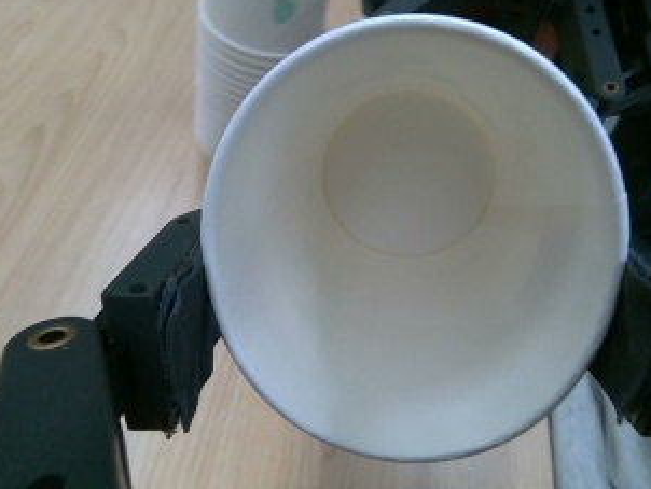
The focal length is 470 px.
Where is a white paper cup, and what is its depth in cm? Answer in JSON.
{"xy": [417, 216], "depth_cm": 12.7}
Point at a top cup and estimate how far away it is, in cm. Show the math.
Position in the image: (264, 5)
Endpoints: (208, 12), (324, 12)
Size in the image = 324 - 208 = 116 px
Real size ≈ 6.1 cm
Depth = focal length * real size / size in the image = 470 * 6.1 / 116 = 24.7 cm
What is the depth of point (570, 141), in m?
0.08
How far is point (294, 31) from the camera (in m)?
0.24
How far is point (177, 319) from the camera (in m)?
0.07
